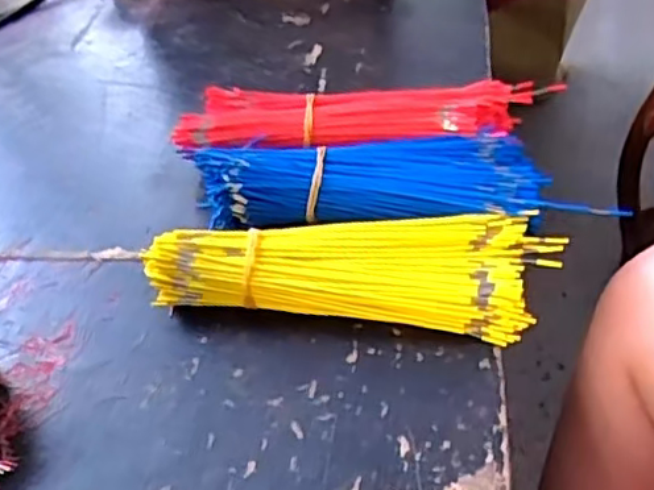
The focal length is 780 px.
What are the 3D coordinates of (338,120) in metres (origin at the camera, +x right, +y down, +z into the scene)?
(0.009, -0.097, 0.604)

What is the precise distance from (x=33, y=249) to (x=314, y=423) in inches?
10.78

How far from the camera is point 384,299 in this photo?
0.48 metres

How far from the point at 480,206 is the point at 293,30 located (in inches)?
14.21

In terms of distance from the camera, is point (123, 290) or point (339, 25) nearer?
point (123, 290)

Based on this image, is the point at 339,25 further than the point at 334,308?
Yes

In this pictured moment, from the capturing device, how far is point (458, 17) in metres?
0.77

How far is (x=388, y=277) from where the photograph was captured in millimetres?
485

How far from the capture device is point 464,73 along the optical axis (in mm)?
731

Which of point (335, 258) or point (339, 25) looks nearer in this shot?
point (335, 258)

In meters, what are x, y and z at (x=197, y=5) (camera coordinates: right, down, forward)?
(-0.142, -0.262, 0.853)

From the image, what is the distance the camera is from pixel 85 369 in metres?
0.50

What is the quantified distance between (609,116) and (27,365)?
55.26 inches

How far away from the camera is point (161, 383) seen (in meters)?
0.48

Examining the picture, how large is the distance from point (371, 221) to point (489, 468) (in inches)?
7.42

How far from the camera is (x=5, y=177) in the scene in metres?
0.67

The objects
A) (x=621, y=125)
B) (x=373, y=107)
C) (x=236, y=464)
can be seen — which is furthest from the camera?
(x=621, y=125)

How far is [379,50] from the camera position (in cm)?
76.8

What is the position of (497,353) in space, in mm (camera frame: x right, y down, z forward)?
(103, 66, 467)

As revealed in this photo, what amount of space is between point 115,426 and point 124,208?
0.20m

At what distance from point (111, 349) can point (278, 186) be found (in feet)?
0.52

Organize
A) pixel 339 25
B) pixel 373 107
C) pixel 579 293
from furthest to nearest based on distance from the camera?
pixel 579 293, pixel 339 25, pixel 373 107

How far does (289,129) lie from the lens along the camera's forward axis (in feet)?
1.99
